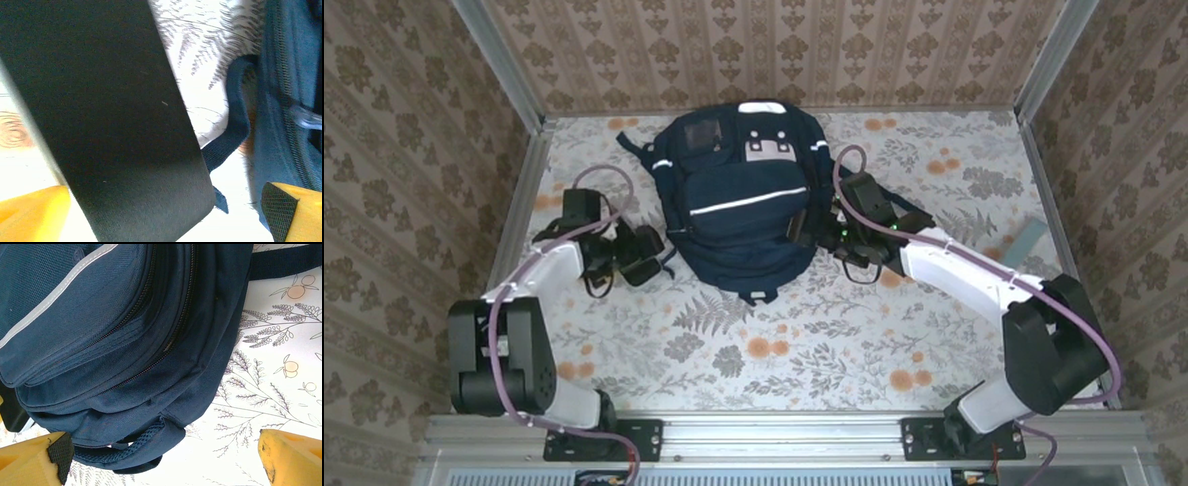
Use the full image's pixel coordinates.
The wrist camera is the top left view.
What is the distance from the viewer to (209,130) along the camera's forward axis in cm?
15.7

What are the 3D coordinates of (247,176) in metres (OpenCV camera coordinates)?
(0.078, 0.050, 0.178)

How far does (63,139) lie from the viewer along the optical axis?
88 mm

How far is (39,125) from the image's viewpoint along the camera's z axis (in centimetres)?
8.4

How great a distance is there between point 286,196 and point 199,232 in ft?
0.37

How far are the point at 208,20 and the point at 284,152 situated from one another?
0.11m

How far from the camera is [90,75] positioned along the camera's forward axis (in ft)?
0.31

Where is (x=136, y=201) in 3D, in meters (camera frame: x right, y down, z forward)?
(-0.014, 0.043, 0.107)

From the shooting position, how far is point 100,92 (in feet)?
0.32

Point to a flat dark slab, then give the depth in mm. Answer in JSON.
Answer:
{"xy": [116, 116], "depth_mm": 100}

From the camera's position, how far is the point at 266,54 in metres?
0.13

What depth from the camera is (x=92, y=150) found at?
95mm

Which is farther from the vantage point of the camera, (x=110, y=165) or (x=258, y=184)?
(x=258, y=184)

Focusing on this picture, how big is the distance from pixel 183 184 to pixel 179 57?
8.7 cm

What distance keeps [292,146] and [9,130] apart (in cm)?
16.7

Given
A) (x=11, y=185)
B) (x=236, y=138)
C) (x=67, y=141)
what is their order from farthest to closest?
(x=236, y=138), (x=11, y=185), (x=67, y=141)

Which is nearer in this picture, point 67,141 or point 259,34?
point 67,141

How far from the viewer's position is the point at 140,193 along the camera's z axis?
108 mm
